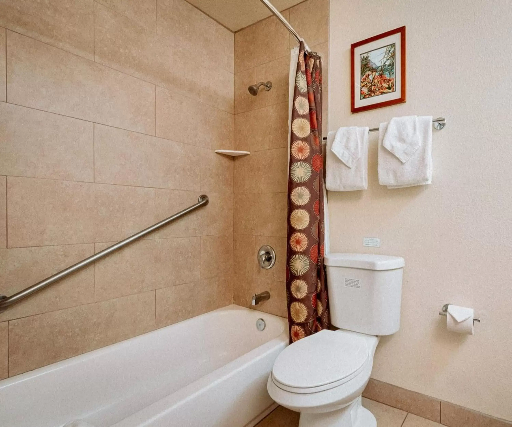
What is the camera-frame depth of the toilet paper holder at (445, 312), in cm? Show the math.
Edges: (441, 308), (480, 320)
True span across the view ~ 20.1 cm
Span in the image = sqrt((480 - 441)**2 + (320 - 308)**2) = 41 px
Focal length ~ 300 px
Distance from the camera = focal length * true span / span in the image = 300 * 20.1 / 41 = 147.1 cm
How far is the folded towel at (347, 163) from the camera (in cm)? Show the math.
Edges: (348, 127), (346, 191)
True span across the view ~ 36.7 cm
Span in the image = sqrt((348 - 346)**2 + (191 - 127)**2) = 64 px
Distance from the camera = focal length * true span / span in the image = 300 * 36.7 / 64 = 172.0 cm
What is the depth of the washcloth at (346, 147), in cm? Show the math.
Edges: (348, 126), (348, 168)
True span across the view ~ 23.1 cm
Span in the image = 168 - 126 = 42 px
Distance from the camera = focal length * true span / span in the image = 300 * 23.1 / 42 = 165.0 cm
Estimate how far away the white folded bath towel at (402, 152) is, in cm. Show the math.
Edges: (405, 116), (405, 187)
True span across the view ~ 35.4 cm
Span in the image = 187 - 116 = 71 px
Distance from the camera = focal length * true span / span in the image = 300 * 35.4 / 71 = 149.6 cm
